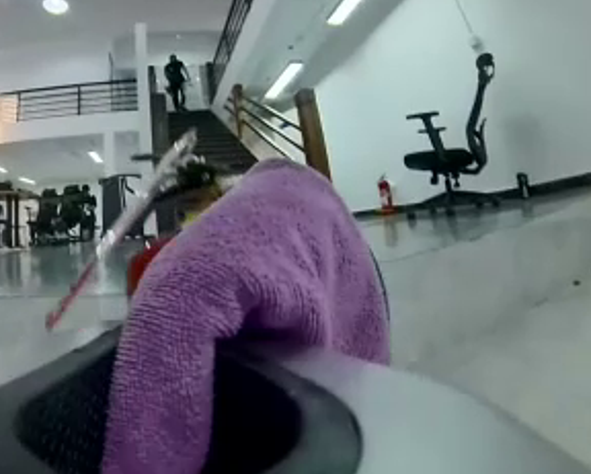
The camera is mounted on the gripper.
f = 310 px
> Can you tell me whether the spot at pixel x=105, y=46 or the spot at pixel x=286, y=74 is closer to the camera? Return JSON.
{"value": "spot at pixel x=286, y=74"}
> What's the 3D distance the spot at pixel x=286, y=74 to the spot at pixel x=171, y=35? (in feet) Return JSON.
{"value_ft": 12.2}
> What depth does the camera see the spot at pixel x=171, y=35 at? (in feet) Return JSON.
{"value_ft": 18.6}
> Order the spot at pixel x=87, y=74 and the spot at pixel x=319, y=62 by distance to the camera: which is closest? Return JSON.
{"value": "spot at pixel x=319, y=62"}
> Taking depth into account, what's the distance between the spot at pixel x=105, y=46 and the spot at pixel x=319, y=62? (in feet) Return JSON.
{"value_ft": 16.4}
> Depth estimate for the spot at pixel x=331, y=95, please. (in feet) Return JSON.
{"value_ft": 14.1}
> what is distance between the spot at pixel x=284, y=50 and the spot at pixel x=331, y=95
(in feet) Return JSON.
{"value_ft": 3.0}
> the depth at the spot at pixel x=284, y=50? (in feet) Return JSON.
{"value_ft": 13.0}
